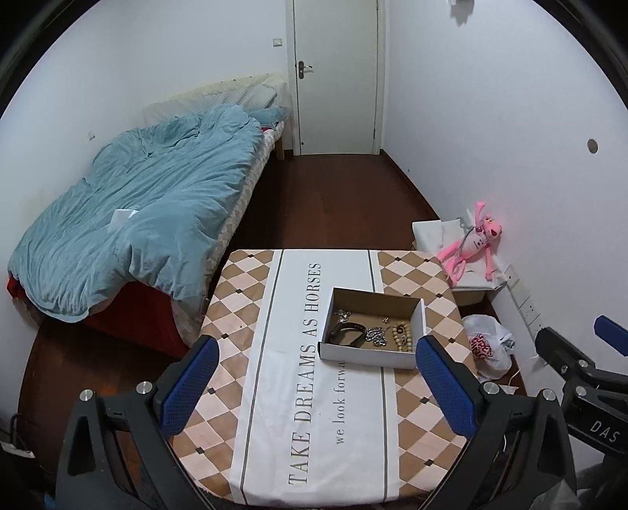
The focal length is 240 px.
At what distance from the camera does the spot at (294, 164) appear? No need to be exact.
About 222 cm.
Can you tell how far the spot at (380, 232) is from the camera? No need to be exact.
It's roughly 142 cm from the lens.
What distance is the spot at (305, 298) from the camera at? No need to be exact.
Estimated at 52 cm.
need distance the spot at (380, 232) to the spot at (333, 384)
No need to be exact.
Around 117 cm.
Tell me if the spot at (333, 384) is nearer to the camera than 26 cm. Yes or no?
No
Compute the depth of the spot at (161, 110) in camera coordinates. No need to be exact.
Roughly 176 cm.
